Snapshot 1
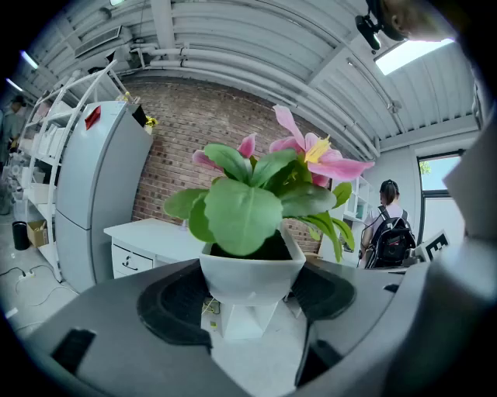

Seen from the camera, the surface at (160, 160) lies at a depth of 101.0 cm.
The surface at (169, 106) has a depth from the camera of 102.7 cm.
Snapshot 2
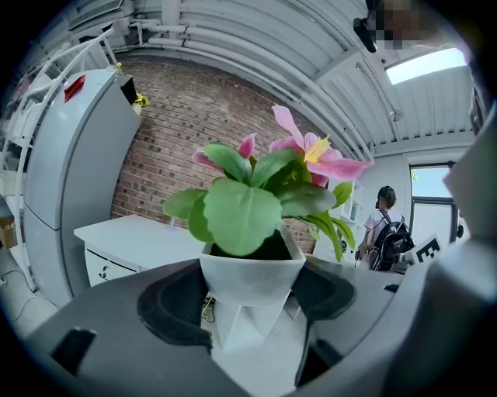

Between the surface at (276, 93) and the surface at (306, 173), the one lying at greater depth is the surface at (276, 93).
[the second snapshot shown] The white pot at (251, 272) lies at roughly 5.8 cm from the camera.
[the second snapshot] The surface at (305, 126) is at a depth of 143.0 cm.
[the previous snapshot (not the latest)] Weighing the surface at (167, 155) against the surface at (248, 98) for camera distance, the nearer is the surface at (167, 155).
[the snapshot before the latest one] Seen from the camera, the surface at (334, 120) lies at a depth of 129.4 cm.
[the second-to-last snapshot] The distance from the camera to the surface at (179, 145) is 106.2 cm.
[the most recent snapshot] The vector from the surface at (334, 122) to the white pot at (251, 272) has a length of 212.1 cm.
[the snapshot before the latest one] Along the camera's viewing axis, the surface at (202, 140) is 112.5 cm out.
